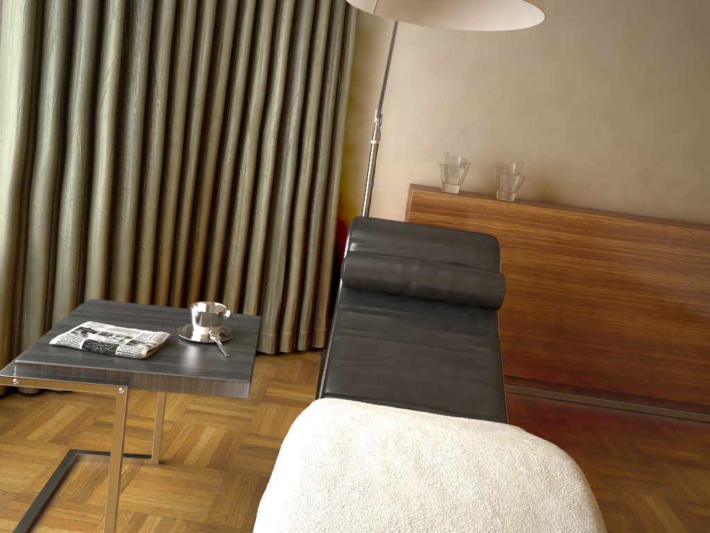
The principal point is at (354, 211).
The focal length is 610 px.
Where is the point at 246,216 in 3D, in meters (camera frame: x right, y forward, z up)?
(-0.49, 2.79, -0.02)

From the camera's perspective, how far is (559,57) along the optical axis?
10.3 ft

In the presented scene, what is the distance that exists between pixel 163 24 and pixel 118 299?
107cm

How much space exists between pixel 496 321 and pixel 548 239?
2.70ft

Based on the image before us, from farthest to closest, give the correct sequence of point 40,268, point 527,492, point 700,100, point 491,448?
point 700,100, point 40,268, point 491,448, point 527,492

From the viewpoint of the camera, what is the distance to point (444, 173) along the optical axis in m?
2.92

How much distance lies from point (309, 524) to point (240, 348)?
0.63 m

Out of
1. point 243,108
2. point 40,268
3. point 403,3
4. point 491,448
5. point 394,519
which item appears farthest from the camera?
point 243,108

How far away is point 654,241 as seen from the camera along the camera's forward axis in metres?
2.79

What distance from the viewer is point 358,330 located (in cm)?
205

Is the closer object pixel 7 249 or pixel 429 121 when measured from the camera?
pixel 7 249

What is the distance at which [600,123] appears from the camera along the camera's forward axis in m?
3.18

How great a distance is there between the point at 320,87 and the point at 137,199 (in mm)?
1008

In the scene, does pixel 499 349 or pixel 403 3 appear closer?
pixel 403 3

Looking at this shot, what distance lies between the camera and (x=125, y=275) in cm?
238

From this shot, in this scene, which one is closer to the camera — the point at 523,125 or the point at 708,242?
the point at 708,242

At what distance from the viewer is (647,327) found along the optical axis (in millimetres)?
2842

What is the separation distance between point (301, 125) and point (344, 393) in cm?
144

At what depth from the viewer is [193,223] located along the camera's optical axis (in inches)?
105

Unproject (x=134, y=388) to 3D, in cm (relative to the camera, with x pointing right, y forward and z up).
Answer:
(-50, 138, -40)

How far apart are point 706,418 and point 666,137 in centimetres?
138

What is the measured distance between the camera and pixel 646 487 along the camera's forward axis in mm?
2209

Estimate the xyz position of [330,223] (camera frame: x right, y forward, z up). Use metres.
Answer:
(-0.12, 3.06, -0.06)
